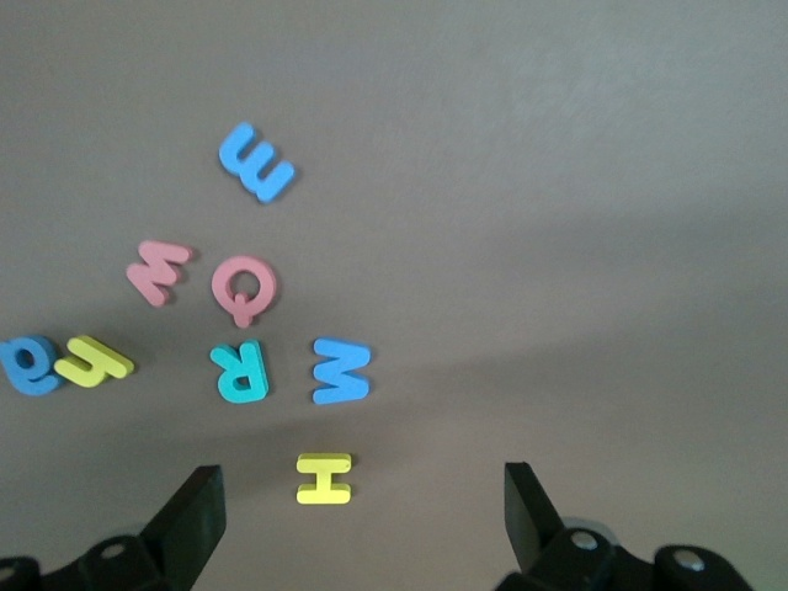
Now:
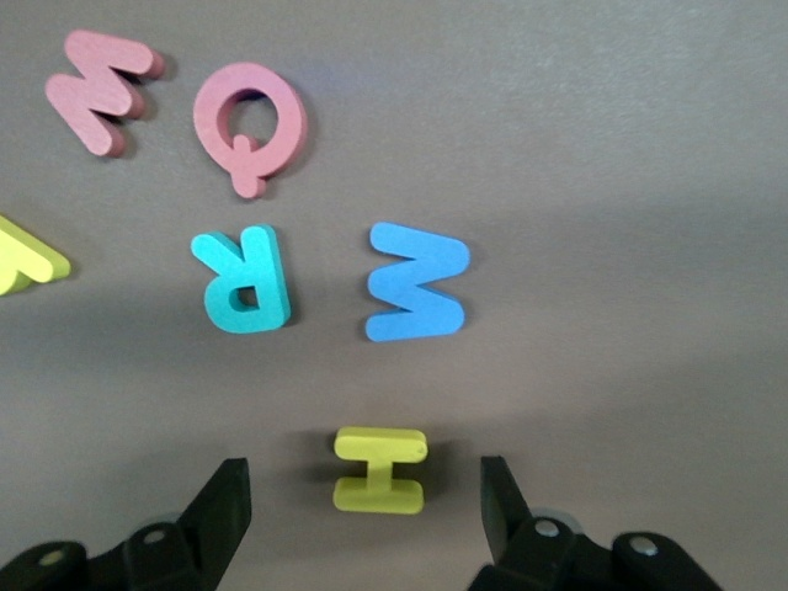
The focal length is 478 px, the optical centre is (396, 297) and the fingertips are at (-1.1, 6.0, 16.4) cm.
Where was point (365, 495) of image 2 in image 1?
[315, 494]
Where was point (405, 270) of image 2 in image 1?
[334, 364]
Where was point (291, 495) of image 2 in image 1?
[271, 495]
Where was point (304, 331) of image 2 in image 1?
[277, 399]
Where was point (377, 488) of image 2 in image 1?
[323, 489]
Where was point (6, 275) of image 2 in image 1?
[98, 374]
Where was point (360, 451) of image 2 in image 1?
[312, 467]
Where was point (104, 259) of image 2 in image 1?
[155, 361]
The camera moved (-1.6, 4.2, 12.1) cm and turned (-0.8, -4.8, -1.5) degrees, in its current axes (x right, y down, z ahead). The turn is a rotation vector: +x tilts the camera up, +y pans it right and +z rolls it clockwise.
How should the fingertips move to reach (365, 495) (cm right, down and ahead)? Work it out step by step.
In image 1: (315, 494)
Lens distortion: small
Without the rotation = (315, 494) rotated by (0.8, 4.8, 1.5) degrees = (351, 483)
Shift in x = 351 - 365 = -14 px
Pixels from centre = 351 - 396 = -45 px
Depth = (focal length · move right - pixels from centre · move ahead) / shift = (478 · (-1.6) - (-45) · 12.1) / (-14) = (-764.8 - (-544.5)) / (-14) = -220.3 / (-14) = 15.7 cm
Right of the camera = (x - centre x) · depth / focal length = (365 - 396) · 15.7 / 478 = -1.0 cm
Down from the camera = (y - centre y) · depth / focal length = (495 - 297) · 15.7 / 478 = 6.5 cm
From the fingertips = (right, down, depth) - fingertips = (-1.0, 6.5, 15.7) - (-1.1, 6.0, 16.4) = (0.1, 0.5, -0.7) cm
If I closed now, would that point be between the fingertips? yes
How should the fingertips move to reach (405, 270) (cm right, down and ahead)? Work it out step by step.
In image 1: (334, 364)
Lens distortion: small
Without the rotation = (334, 364) rotated by (0.8, 4.8, 1.5) degrees = (373, 356)
Shift in y = 356 - 270 = 86 px
Pixels from centre = 356 - 297 = 59 px
Depth = (focal length · move down - pixels from centre · move ahead) / shift = (478 · 4.2 - 59 · 12.1) / 86 = (2007.6 - 713.9) / 86 = 1293.7 / 86 = 15.0 cm
Right of the camera = (x - centre x) · depth / focal length = (405 - 396) · 15.0 / 478 = 0.3 cm
Down from the camera = (y - centre y) · depth / focal length = (270 - 297) · 15.0 / 478 = -0.8 cm
From the fingertips = (right, down, depth) - fingertips = (0.3, -0.8, 15.0) - (-1.1, 6.0, 16.4) = (1.4, -6.8, -1.4) cm
If I closed now, would that point be between the fingertips? no
